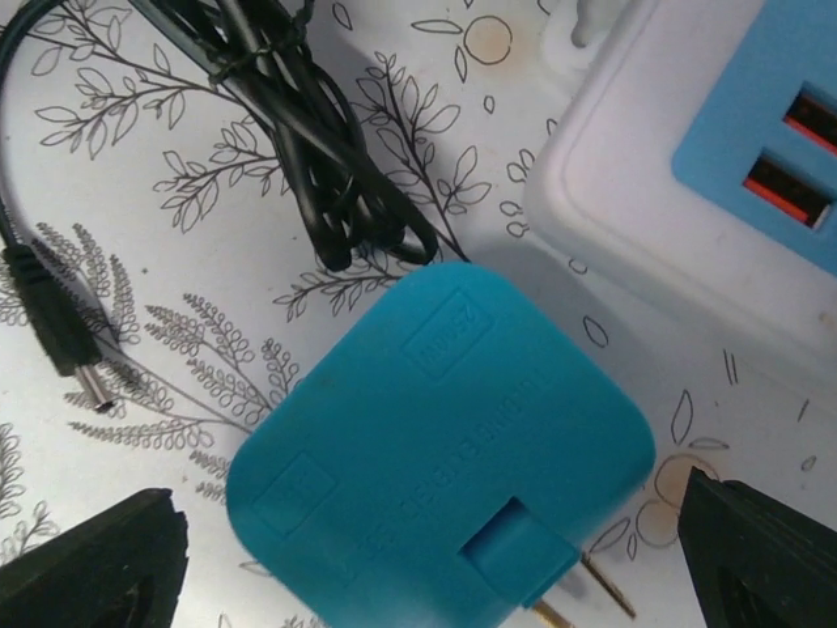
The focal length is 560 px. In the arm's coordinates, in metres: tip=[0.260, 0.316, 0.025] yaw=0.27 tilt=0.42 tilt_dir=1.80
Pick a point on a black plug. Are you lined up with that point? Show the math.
Black plug: pixel (66, 339)
Going straight down, the gripper lands at: (443, 518)
Offset right in the picture ≈ -0.070 m
Offset up in the picture ≈ 0.031 m
Picture right, in the arm's axes = (cos(yaw), sin(yaw)) = (cos(0.27), sin(0.27)) = (0.964, 0.267)
Picture up, in the arm's axes = (-sin(yaw), cos(yaw)) = (-0.267, 0.964)
Move = offset right × picture right + offset up × picture up = -0.070 × (0.964, 0.267) + 0.031 × (-0.267, 0.964) = (-0.076, 0.011) m
New position = tip + move = (0.260, 0.316) + (-0.076, 0.011) = (0.184, 0.327) m
Distance to move = √((-0.076)² + 0.011²) = 0.077 m
Lined up (within 0.02 m)? 0.077 ≥ 0.02, so no
